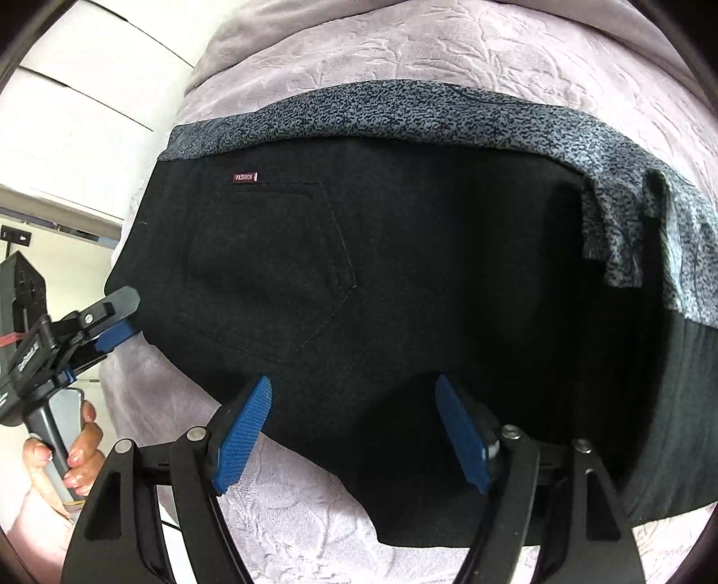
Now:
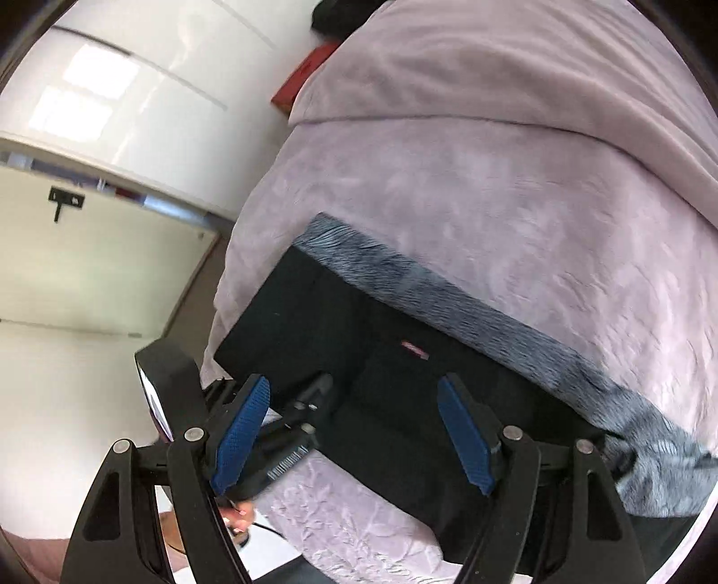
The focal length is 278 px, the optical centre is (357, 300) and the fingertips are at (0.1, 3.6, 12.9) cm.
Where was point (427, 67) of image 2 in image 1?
[281, 5]
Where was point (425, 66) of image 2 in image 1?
[279, 6]
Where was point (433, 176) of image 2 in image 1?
[280, 64]
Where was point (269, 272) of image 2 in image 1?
[142, 195]
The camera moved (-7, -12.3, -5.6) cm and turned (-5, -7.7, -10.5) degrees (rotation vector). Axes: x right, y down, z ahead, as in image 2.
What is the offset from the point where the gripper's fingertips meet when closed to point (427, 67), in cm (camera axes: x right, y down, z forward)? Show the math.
In image 1: (281, 5)
Lens distortion: too large to triangulate
Estimated depth: about 18.1 cm
Right of the camera: about 6.5 cm
Down from the camera: about -21.5 cm
Offset = (right, down, depth) - fingertips = (6.5, -21.5, 18.1) - (0.1, 3.6, 12.9) = (6.4, -25.1, 5.2) cm
If I closed now, would that point be between the fingertips? no
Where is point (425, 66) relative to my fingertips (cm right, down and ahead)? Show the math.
In image 1: (279, 6)
Lens distortion: too large to triangulate
Estimated depth: about 18.2 cm
Right of the camera: about 6.3 cm
Down from the camera: about -21.6 cm
Offset = (right, down, depth) - fingertips = (6.3, -21.6, 18.2) - (0.1, 3.6, 12.9) = (6.2, -25.2, 5.3) cm
If I closed now, would that point be between the fingertips? no
